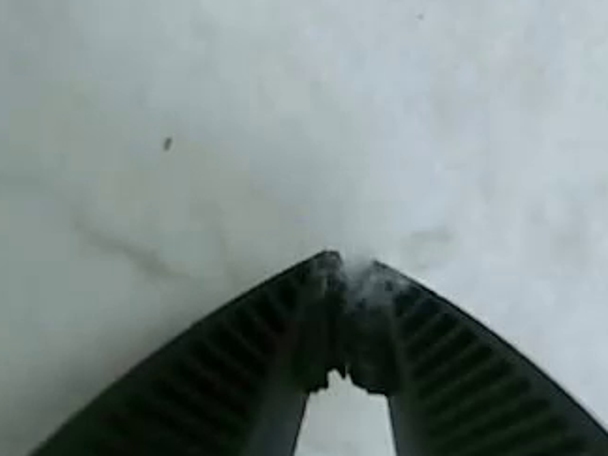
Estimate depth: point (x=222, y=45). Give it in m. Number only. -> 0.167
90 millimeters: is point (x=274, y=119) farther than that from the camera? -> yes
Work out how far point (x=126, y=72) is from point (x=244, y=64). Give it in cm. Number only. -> 2.3
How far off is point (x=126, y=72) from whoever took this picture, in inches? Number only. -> 6.5
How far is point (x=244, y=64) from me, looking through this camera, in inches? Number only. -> 6.6
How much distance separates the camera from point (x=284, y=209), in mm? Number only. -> 167
